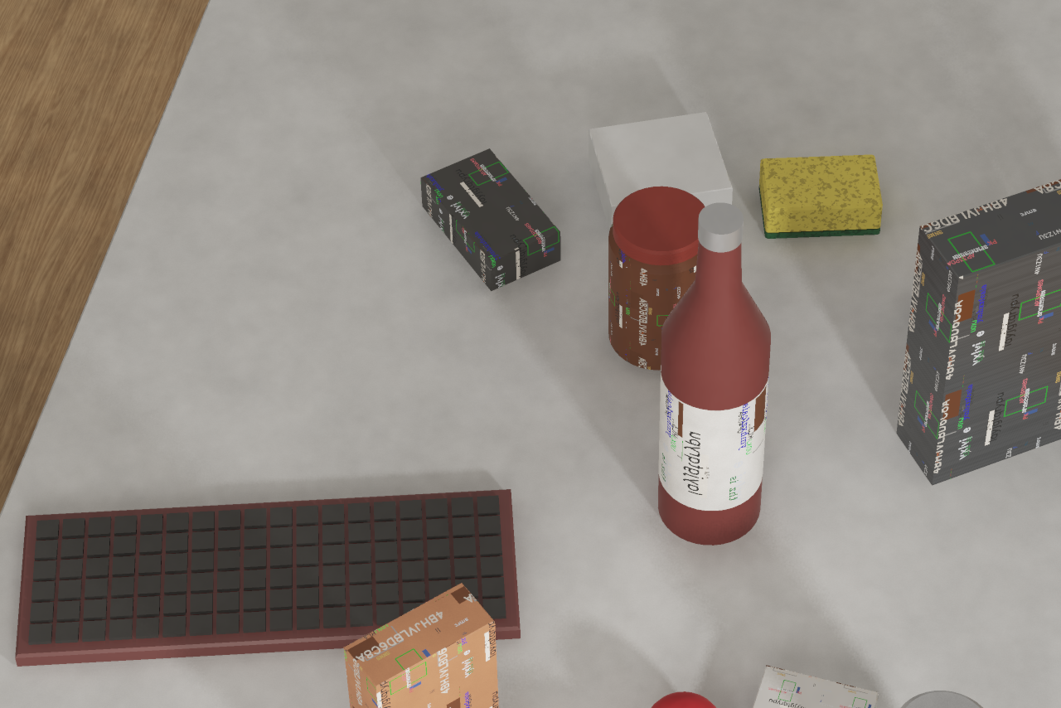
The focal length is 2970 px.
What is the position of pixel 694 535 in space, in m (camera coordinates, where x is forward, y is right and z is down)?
(2.165, 0.119, 0.132)

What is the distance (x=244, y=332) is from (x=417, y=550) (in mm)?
274

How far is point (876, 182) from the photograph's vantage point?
7.781ft

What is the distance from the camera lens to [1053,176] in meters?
2.421

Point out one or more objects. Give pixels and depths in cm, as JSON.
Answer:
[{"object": "jar", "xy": [649, 268], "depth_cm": 220.1}, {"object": "sponge", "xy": [820, 196], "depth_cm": 236.2}]

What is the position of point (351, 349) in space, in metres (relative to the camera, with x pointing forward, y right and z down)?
(2.307, -0.139, -0.004)

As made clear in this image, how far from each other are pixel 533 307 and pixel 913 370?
327mm

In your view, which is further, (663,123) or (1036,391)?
(663,123)

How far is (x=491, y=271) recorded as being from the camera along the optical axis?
2.329 metres

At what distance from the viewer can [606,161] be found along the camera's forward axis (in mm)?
2391

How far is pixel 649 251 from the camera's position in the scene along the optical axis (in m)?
2.190

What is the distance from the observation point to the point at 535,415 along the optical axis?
2258 millimetres

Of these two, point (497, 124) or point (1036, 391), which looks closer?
point (1036, 391)

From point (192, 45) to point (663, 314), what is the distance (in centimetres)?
55.4

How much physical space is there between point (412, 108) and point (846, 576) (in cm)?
59.9

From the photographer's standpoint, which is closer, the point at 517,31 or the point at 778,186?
the point at 778,186

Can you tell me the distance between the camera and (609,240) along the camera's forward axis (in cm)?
222.4

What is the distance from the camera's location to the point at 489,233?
234.1cm
